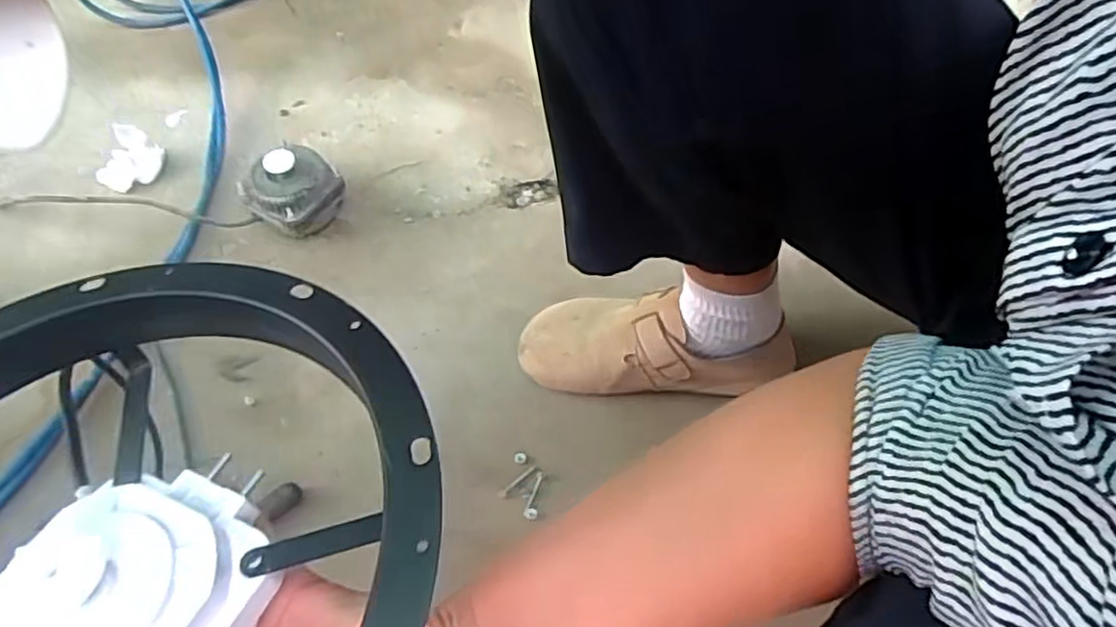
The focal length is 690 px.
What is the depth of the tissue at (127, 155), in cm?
75.9
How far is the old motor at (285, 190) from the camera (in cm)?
72.0
